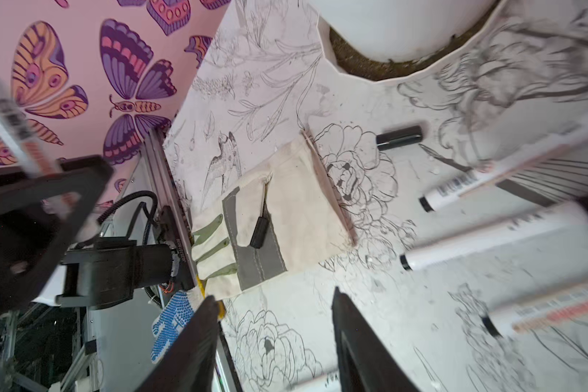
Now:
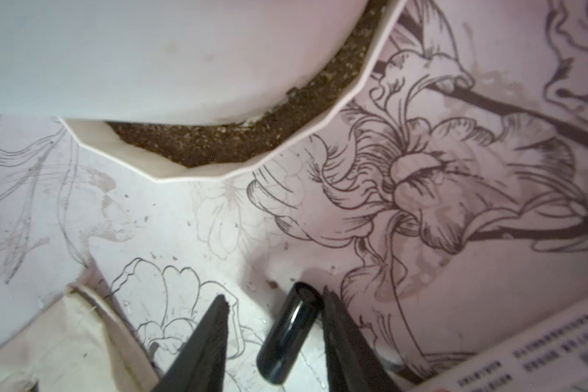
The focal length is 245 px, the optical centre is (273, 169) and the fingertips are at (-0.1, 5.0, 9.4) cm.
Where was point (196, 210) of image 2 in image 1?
[368, 98]
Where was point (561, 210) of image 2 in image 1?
[573, 80]
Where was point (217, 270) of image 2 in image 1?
[372, 126]
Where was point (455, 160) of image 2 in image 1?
[514, 62]
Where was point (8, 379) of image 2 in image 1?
[257, 177]
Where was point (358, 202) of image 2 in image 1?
[456, 86]
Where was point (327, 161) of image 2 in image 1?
[442, 70]
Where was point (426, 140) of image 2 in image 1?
[499, 54]
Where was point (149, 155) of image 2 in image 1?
[355, 76]
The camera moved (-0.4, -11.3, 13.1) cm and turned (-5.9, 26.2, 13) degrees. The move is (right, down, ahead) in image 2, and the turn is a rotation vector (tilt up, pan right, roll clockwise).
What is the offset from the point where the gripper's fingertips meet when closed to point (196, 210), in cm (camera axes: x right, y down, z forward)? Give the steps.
Match in image 1: (368, 98)
Lens distortion: small, but non-square pixels can throw off triangulation
Estimated depth ≈ 11.0 cm
Right of the camera = (x - centre x) * depth / focal length = (196 - 273) * 11.0 / 245 = -3.5 cm
Down from the camera = (y - centre y) * depth / focal length = (210 - 169) * 11.0 / 245 = 1.8 cm
Offset = (right, down, depth) - fingertips = (-3.5, 1.8, 11.0) - (-0.1, 5.0, 9.4) = (-3.4, -3.2, 1.6) cm
Between the fingers? no
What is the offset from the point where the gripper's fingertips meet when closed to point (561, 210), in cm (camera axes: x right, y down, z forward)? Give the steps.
Match in image 1: (573, 80)
Lens distortion: small
Corrected for the turn = (573, 80) rotated by (5.9, -26.2, -13) degrees = (372, 44)
Parallax in x = 372 - 561 = -189 px
Pixels from centre = 372 - 273 = 99 px
Depth = (focal length * move right - pixels from centre * move ahead) / parallax = (245 * (-0.4) - 99 * 13.1) / (-189) = (-98 - 1296.9) / (-189) = -1394.9 / (-189) = 7.4 cm
Right of the camera = (x - centre x) * depth / focal length = (561 - 273) * 7.4 / 245 = 8.7 cm
Down from the camera = (y - centre y) * depth / focal length = (210 - 169) * 7.4 / 245 = 1.2 cm
Offset = (right, down, depth) - fingertips = (8.7, 1.2, 7.4) - (-0.1, 5.0, 9.4) = (8.8, -3.8, -2.0) cm
Between the fingers? no
